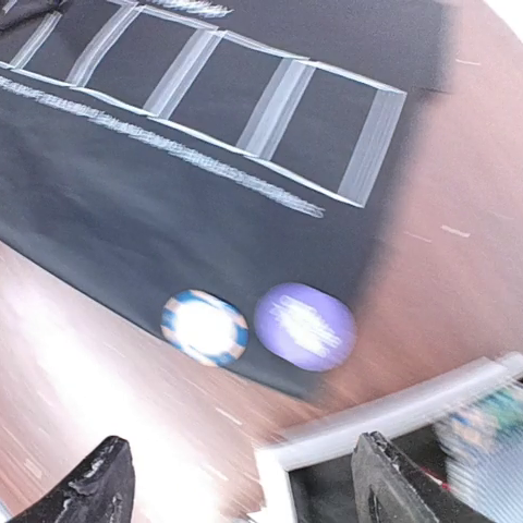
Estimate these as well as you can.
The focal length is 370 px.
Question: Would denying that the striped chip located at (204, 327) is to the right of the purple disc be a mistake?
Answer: No

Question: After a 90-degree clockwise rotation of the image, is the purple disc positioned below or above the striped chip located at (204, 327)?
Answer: Below

